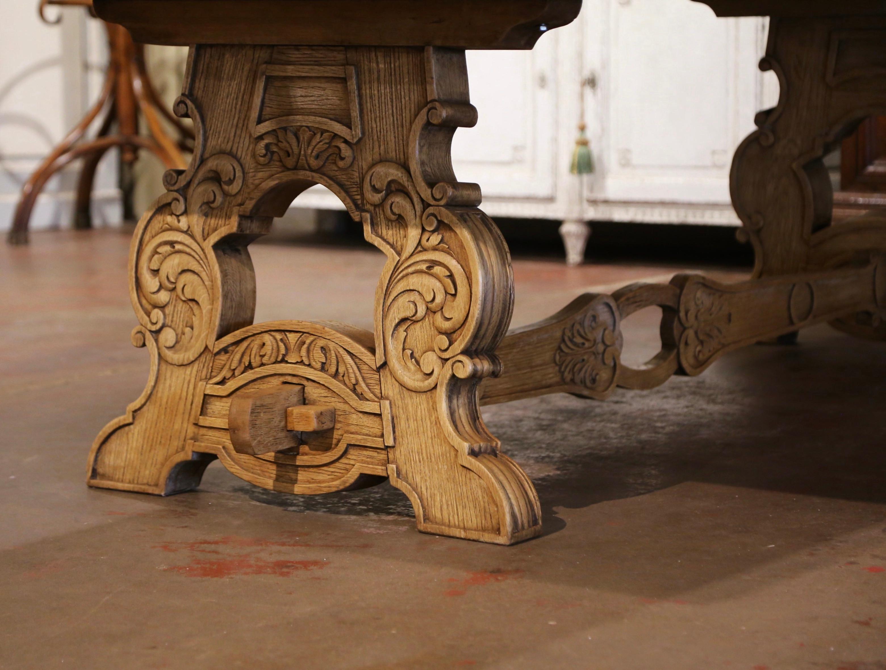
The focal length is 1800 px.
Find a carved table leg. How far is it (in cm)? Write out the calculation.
Location: (330, 365)
Endpoints: (298, 50), (344, 486)
Apparent size = √((344 - 298)² + (486 - 50)²) = 438 px
Actual size ≈ 62.0 cm
Depth = focal length × actual size / apparent size = 1800 × 62.0 / 438 = 254.8 cm
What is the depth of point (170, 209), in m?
2.675
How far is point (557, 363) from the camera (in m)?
2.762
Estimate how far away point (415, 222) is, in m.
2.472
